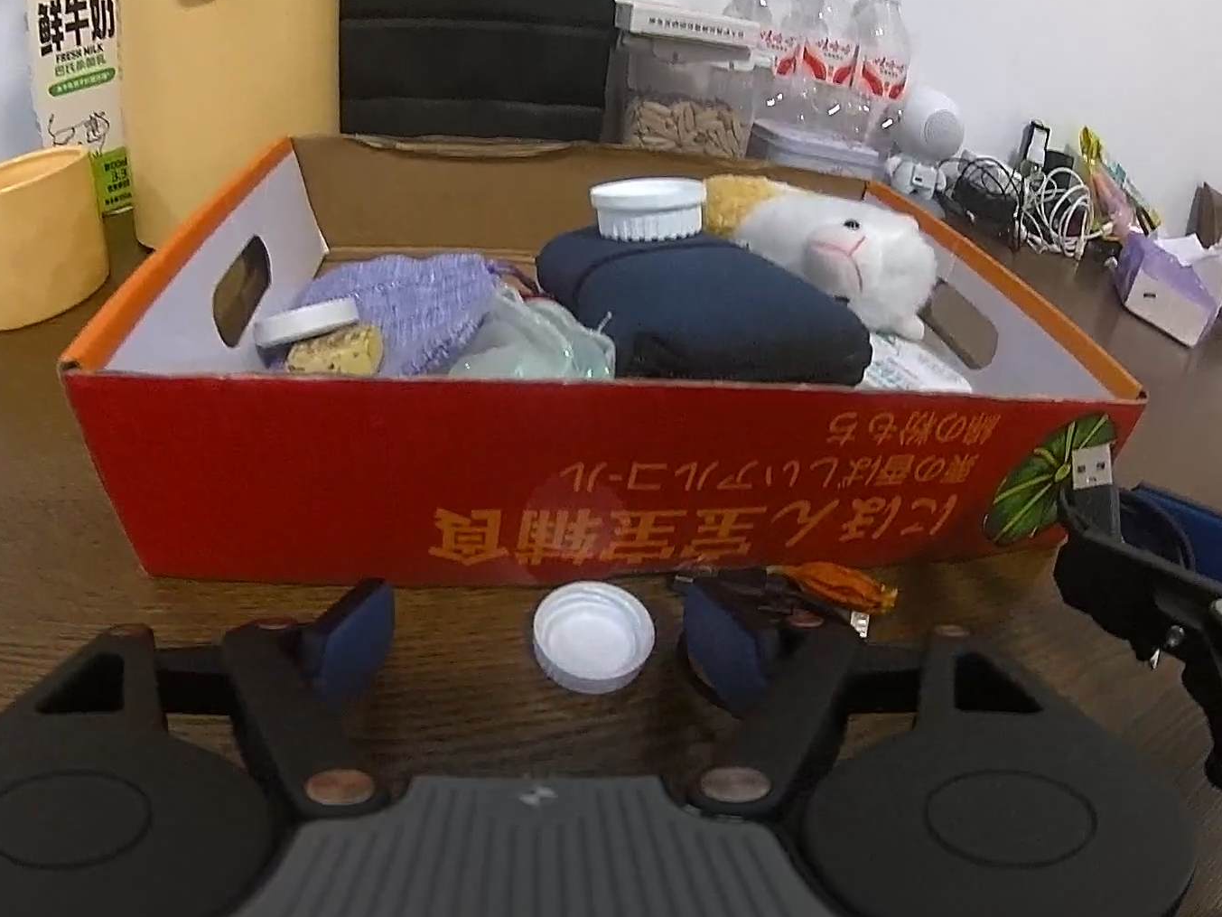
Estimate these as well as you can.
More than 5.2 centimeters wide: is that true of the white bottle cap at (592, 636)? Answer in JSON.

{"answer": false}

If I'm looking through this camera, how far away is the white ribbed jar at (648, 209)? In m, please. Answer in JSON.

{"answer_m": 0.219}

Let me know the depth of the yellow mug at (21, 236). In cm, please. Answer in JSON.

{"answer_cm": 25.6}

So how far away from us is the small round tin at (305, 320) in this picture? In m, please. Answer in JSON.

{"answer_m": 0.233}

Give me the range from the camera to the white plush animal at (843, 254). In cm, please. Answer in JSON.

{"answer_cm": 20.6}

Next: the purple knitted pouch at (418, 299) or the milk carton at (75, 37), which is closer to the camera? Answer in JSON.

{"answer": "purple knitted pouch"}

